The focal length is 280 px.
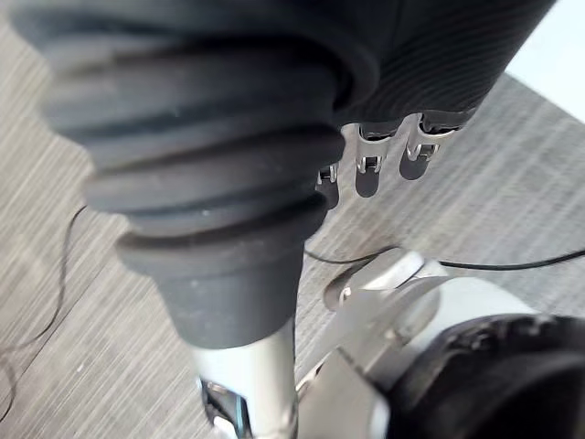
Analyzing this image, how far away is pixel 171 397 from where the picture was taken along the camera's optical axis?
579 millimetres

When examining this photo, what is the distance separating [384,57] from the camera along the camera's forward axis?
70 millimetres

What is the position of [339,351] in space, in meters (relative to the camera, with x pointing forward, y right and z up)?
(0.159, 0.031, -0.069)

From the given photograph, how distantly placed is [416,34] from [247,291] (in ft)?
0.25

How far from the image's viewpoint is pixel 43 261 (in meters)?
0.62

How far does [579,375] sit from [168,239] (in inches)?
4.81

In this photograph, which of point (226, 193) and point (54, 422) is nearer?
point (226, 193)

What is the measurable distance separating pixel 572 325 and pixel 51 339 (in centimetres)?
85.1

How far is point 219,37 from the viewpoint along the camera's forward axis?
4.6 centimetres

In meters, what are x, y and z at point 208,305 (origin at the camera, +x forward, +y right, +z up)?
(0.064, -0.018, -0.017)

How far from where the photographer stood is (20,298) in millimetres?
633

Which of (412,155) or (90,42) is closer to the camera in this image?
(90,42)

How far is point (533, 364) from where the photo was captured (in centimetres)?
8.8

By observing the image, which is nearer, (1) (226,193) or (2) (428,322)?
(1) (226,193)

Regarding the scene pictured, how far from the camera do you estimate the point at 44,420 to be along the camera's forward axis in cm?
62.5

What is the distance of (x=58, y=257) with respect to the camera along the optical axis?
24.32 inches

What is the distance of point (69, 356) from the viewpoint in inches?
24.17

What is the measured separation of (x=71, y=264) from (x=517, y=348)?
76.3 cm

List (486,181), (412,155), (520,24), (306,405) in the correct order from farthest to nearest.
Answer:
(486,181) > (412,155) > (306,405) > (520,24)

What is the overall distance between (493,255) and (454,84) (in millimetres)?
556

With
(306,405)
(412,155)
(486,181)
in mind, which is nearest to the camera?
(306,405)

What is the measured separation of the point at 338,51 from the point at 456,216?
56.6cm

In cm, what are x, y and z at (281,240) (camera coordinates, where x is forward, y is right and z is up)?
(6.0, -0.1, -0.2)
